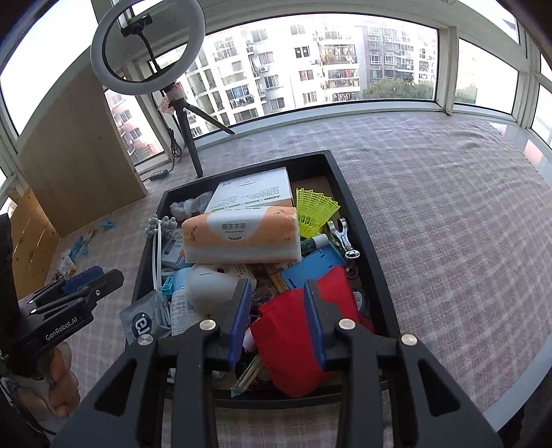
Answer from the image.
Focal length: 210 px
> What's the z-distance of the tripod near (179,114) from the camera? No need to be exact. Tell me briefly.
Looks like 15 in.
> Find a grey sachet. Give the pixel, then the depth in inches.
(141,321), 8 in
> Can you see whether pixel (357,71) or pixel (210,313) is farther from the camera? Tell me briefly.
Pixel (357,71) is further.
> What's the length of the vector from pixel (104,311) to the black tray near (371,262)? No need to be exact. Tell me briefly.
Somewhere around 18 in.
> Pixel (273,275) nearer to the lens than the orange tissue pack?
no
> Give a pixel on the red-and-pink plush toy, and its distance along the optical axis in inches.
This image doesn't seem to have a red-and-pink plush toy in it.
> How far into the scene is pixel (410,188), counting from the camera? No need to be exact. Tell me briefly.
I'd say 12 in.
